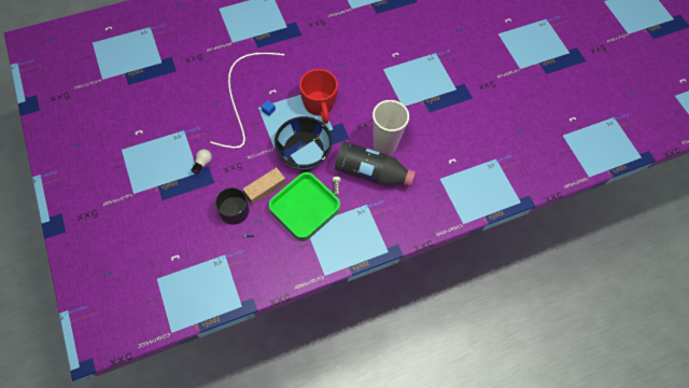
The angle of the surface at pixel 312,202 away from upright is 90°.
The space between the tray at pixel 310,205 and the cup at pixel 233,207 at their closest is 38 mm.
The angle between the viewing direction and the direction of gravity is 25°.
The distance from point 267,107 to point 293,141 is 87 mm.
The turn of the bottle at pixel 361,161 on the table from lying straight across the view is 19°.
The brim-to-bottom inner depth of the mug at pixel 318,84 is 61 mm.
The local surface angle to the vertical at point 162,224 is 90°.
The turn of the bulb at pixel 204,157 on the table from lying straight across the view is 67°.
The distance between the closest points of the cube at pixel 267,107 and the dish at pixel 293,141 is 50 mm.
